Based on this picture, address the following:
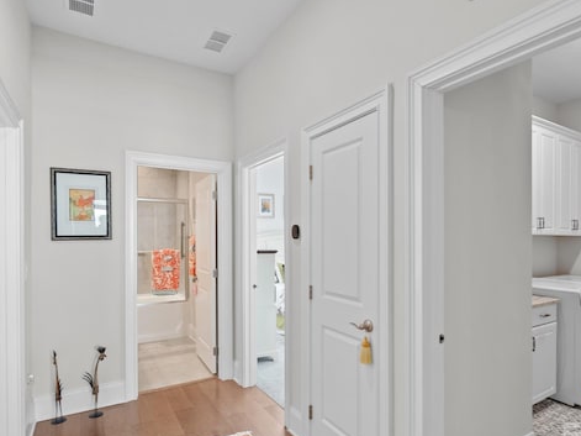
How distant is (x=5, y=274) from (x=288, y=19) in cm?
250

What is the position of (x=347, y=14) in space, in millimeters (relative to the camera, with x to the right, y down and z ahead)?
(326, -1159, 2166)

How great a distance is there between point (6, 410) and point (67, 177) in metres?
1.66

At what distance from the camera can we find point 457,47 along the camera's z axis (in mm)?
1516

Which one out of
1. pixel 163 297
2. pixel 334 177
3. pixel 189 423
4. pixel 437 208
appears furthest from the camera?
pixel 163 297

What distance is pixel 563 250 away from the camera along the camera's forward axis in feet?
14.1

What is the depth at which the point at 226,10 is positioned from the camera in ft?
8.88

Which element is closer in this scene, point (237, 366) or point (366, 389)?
point (366, 389)

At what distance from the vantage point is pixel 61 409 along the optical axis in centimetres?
284

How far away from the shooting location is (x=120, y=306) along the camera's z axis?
122 inches

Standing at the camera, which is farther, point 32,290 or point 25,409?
point 32,290

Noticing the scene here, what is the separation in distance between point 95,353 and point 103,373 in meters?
0.18

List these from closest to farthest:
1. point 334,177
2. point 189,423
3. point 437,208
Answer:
point 437,208 → point 334,177 → point 189,423

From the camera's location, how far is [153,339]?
485 centimetres

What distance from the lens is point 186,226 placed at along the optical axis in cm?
512

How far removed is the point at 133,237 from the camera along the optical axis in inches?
125

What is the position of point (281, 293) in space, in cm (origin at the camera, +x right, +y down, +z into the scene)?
(-12, 109, 534)

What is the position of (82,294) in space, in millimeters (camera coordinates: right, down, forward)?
(-1664, 616, 2978)

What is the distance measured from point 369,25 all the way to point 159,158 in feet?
6.91

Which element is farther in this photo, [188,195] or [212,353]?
[188,195]

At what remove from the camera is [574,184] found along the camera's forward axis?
3938mm

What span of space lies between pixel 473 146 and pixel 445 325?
929mm

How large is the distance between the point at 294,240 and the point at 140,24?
2.00m
